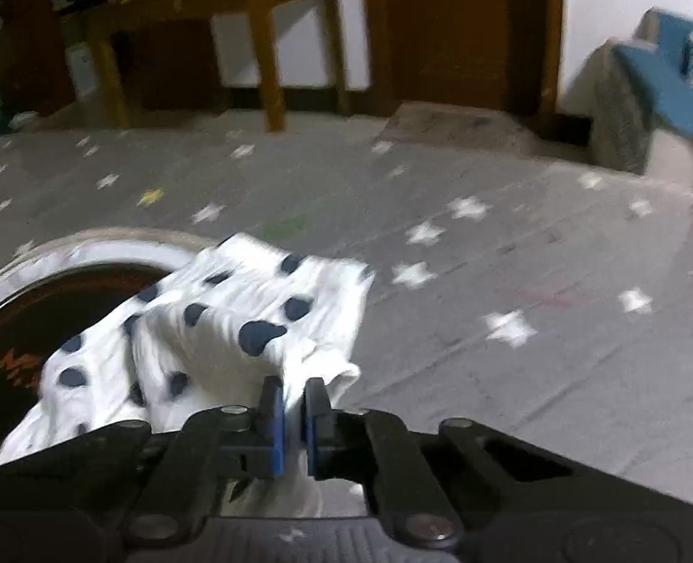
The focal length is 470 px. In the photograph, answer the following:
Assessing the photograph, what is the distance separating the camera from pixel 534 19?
5.808 ft

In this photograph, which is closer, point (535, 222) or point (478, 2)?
point (535, 222)

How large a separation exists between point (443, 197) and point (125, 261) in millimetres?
263

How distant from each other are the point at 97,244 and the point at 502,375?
32.9 cm

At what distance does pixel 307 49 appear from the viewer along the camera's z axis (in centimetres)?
204.1

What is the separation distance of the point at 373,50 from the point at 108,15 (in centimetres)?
115.9

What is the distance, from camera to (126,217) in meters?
0.389

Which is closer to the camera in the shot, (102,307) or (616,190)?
(102,307)

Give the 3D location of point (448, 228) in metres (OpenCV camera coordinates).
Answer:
(0.077, -0.040, 0.348)

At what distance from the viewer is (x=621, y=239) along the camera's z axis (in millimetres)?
328

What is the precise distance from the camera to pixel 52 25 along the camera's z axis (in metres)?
2.615

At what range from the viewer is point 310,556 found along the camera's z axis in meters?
0.051

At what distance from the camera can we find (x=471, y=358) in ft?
0.843

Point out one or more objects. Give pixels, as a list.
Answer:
- garment [228, 323]

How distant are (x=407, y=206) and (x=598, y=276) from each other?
159mm

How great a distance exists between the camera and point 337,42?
6.421 ft

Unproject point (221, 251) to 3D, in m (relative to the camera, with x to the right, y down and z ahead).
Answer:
(-0.085, -0.020, 0.313)

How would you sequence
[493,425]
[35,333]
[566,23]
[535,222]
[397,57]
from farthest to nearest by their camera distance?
[397,57], [566,23], [535,222], [35,333], [493,425]
